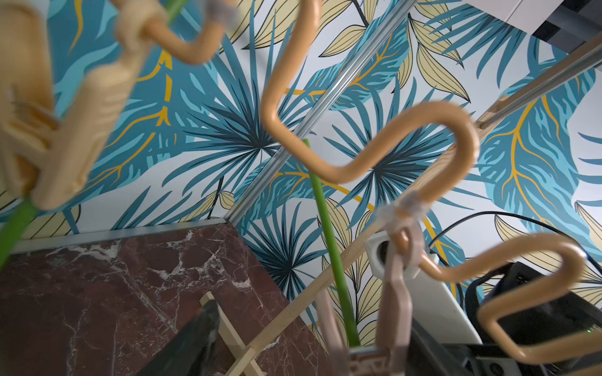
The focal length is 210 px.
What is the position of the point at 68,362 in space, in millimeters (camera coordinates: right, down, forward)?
(-279, 199, 253)

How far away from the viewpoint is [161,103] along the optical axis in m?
0.340

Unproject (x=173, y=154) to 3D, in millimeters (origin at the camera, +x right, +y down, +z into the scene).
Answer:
(-255, -61, 424)

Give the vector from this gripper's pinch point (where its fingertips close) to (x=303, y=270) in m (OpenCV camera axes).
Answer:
(0.010, 0.208, 0.602)

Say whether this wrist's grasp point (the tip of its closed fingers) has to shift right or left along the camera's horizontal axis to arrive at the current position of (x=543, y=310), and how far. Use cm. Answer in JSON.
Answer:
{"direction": "right", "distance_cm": 17.6}

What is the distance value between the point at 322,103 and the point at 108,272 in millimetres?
650

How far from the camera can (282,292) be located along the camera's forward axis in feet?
2.352

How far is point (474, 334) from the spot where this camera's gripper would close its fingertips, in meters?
0.129

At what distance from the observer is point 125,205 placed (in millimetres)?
418

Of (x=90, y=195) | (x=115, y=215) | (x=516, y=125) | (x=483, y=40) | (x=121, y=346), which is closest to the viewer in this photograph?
(x=121, y=346)

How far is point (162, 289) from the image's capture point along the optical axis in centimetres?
40.0

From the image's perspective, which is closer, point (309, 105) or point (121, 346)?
point (121, 346)

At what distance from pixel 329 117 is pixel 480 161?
17.03 inches

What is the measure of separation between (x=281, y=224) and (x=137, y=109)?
508 mm

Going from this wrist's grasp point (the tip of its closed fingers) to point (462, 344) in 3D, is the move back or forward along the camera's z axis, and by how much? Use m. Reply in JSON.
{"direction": "forward", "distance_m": 0.045}

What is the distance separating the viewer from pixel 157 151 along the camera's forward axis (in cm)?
39.3

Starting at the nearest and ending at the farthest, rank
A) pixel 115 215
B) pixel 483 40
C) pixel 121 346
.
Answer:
pixel 121 346, pixel 115 215, pixel 483 40

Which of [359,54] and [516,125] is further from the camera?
[359,54]

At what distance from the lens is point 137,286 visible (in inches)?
14.58

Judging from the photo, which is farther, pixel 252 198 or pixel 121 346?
pixel 252 198

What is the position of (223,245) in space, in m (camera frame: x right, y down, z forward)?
(-0.227, 0.161, 0.621)

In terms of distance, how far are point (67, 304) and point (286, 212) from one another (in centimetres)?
52.2

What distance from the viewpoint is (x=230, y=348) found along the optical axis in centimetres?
40.6

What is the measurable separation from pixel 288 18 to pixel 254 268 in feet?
1.975

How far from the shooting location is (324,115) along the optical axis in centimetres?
70.6

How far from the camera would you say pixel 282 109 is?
0.586 m

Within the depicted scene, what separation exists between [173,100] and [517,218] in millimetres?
797
